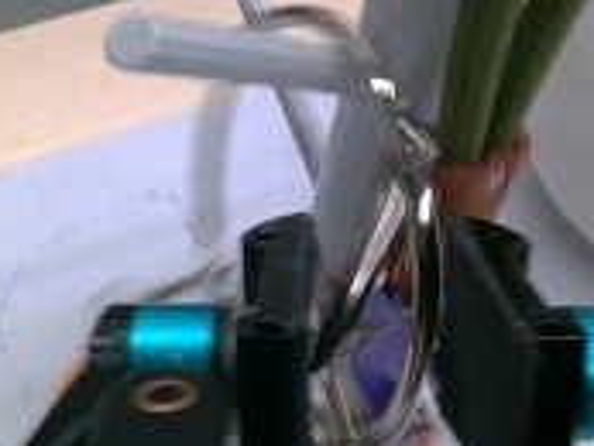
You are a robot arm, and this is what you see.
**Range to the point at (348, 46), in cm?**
9.9

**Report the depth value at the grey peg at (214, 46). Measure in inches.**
3.4

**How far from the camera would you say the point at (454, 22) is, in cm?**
9.3

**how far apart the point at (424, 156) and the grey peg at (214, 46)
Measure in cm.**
3.2

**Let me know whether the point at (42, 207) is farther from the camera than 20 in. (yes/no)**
no

